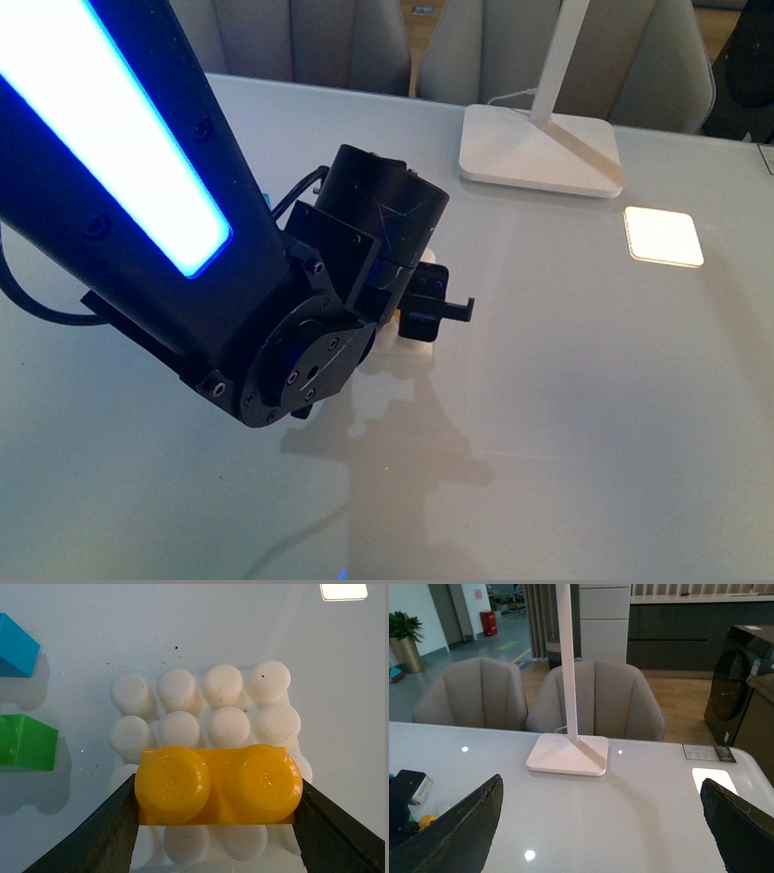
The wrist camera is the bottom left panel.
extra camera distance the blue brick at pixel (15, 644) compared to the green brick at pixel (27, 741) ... 3.1 cm
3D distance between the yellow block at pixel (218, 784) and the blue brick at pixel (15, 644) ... 18.5 cm
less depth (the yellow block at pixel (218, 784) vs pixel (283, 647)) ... The yellow block at pixel (218, 784)
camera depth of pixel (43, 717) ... 18.5 cm
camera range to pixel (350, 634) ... 19.5 cm
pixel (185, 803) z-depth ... 7.7 cm
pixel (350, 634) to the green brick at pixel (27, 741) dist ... 25.1 cm
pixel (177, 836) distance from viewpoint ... 13.1 cm
